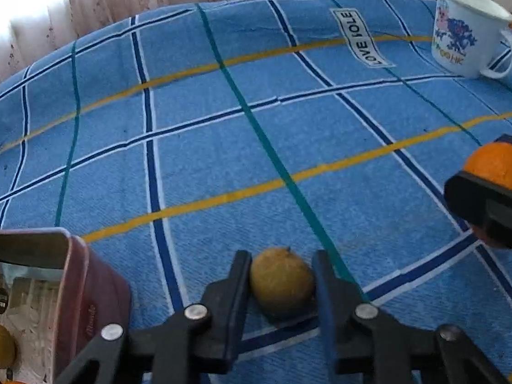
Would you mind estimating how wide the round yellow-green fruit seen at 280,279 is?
0.9 inches

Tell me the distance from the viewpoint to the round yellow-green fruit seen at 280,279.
4.0 inches

